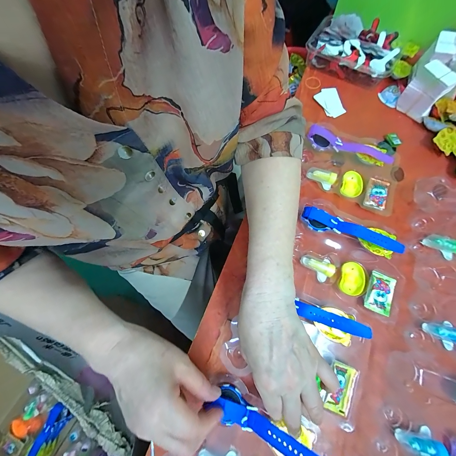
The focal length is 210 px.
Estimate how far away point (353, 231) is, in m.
0.304
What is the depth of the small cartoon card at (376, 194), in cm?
33.4
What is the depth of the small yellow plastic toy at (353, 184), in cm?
34.0
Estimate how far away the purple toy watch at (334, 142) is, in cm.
35.5
